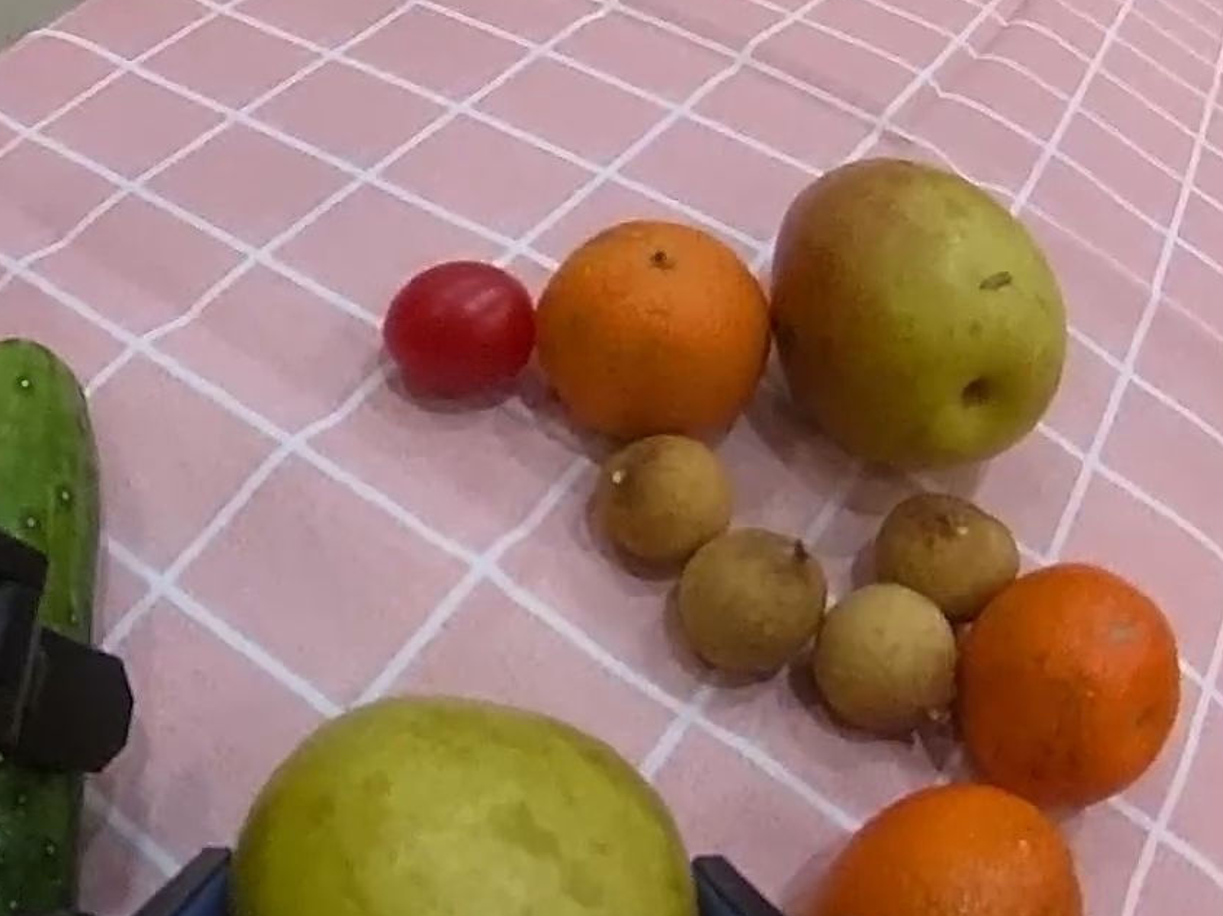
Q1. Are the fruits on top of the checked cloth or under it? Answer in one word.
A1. On

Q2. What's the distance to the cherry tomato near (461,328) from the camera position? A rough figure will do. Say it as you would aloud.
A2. twenty-one centimetres

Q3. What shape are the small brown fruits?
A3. The small brown fruits are roughly round, like little balls.

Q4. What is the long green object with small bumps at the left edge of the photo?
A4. A cucumber

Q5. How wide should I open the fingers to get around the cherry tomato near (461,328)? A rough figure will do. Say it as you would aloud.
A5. three centimetres

